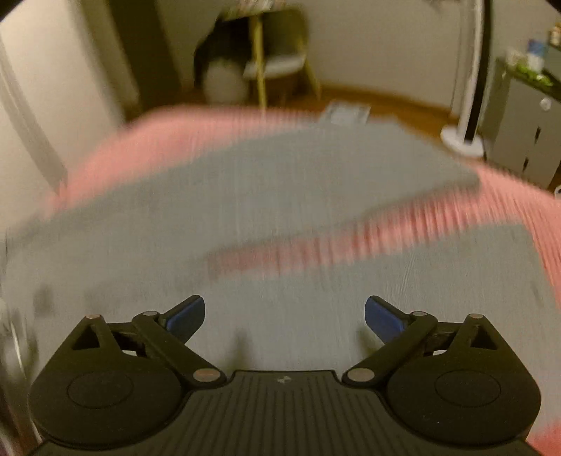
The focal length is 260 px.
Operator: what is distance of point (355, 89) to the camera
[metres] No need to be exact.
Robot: The depth at point (355, 89) is 1.5 meters.
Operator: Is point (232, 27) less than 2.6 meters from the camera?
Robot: yes
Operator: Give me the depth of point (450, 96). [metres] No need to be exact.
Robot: In this image, the depth of point (450, 96) is roughly 1.2 meters.
